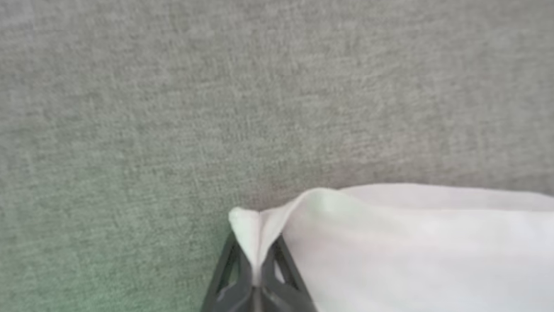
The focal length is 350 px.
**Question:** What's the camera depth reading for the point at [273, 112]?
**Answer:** About 9.5 cm.

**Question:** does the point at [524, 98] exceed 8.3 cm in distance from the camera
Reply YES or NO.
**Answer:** YES.

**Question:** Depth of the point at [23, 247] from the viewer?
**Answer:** About 8.7 cm.

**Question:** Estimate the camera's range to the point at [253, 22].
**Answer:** About 9.5 cm.

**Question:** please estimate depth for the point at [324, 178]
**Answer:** About 9.8 cm.

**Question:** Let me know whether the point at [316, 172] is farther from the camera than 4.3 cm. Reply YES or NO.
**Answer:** YES.

